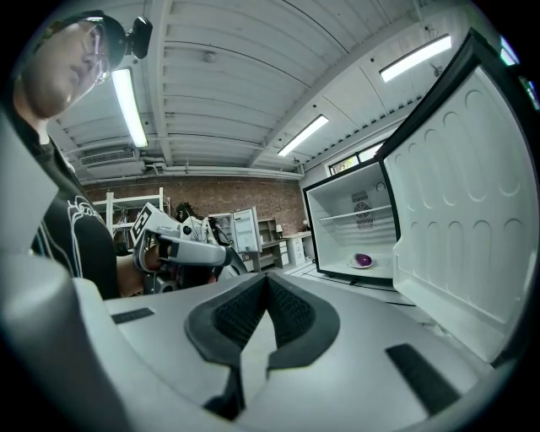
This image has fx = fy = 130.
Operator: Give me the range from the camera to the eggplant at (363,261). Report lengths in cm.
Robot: Roughly 46.9 cm
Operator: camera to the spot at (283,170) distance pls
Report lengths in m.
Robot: Roughly 4.163 m
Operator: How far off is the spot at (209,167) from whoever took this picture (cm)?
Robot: Roughly 264.5 cm
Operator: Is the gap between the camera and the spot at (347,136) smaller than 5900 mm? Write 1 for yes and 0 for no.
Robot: 1
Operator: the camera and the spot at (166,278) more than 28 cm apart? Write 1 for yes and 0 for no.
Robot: 0
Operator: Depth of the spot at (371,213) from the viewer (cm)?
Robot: Roughly 55.6 cm
